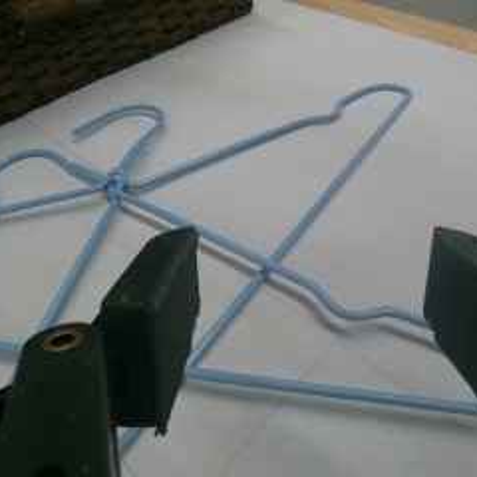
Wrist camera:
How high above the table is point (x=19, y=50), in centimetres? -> 4 centimeters
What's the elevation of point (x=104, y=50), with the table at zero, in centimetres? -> 2 centimeters
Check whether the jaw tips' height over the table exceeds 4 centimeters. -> Yes
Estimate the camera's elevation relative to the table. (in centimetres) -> 17 centimeters
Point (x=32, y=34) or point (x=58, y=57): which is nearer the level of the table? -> Point (x=58, y=57)
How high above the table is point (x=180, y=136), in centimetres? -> 0 centimeters
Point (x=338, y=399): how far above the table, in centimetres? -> 0 centimeters
